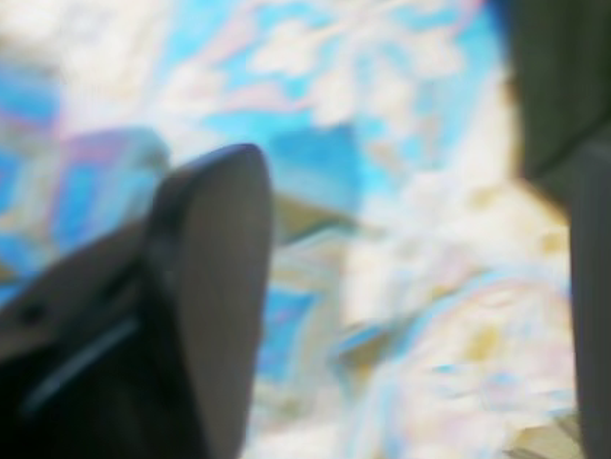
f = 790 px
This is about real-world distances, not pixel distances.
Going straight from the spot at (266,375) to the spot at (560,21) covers 0.13 m.
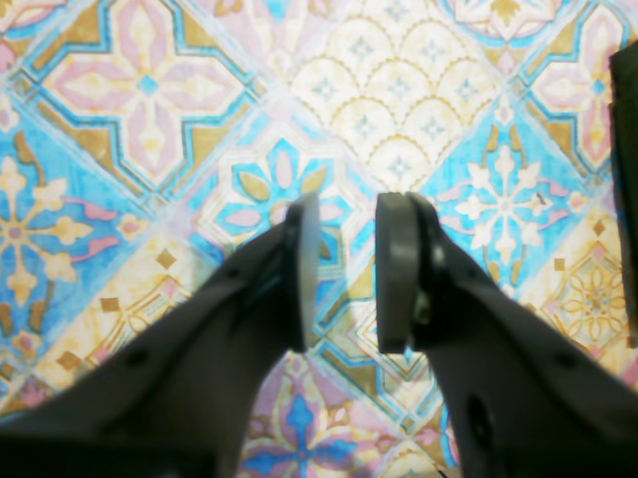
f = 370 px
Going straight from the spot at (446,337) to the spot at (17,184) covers 0.20 m.
